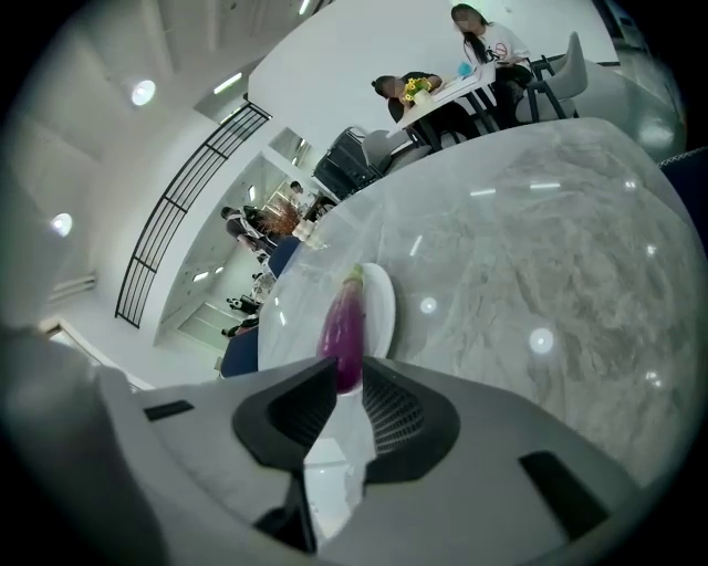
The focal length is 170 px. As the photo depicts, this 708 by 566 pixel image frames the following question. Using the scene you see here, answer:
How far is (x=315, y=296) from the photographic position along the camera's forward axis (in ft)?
1.235

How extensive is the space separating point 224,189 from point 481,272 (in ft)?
14.949

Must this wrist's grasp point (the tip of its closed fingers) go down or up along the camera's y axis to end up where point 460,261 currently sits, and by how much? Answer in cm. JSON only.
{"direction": "up", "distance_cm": 7.2}

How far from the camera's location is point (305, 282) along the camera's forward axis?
490mm

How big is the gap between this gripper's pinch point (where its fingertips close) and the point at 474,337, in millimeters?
101

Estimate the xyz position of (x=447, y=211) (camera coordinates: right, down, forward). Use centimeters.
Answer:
(12.4, -9.1, 19.7)

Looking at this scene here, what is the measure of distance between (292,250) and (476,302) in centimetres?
124.5

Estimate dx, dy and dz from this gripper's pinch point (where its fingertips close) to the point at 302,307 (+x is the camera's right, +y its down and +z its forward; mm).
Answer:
(-122, 17, 300)

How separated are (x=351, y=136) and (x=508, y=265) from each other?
334.7 cm

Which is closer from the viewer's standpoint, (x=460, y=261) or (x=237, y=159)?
(x=460, y=261)

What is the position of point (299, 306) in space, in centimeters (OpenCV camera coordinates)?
(-14.5, 7.1, 42.7)

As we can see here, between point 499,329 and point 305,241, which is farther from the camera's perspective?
point 305,241

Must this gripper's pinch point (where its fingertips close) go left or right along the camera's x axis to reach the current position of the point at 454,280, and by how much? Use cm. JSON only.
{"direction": "right", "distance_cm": 10.4}

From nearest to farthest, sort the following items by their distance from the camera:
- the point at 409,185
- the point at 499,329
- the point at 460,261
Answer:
the point at 499,329, the point at 460,261, the point at 409,185

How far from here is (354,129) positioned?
2.442 m

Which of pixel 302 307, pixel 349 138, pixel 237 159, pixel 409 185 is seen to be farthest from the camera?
pixel 237 159

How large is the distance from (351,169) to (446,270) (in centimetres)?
328.7

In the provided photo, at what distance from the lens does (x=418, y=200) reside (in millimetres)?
259

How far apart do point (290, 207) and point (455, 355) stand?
2.708 feet

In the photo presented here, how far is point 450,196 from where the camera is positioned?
0.204 meters

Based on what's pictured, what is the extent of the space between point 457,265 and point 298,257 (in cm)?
74.5

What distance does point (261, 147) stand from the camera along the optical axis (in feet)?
9.985

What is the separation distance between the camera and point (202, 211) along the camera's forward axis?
2.790 meters

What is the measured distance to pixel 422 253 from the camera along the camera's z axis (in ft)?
0.651

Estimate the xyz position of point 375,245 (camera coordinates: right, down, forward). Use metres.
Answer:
(0.038, -0.060, 0.292)

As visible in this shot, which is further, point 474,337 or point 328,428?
point 328,428

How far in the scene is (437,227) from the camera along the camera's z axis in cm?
19.9
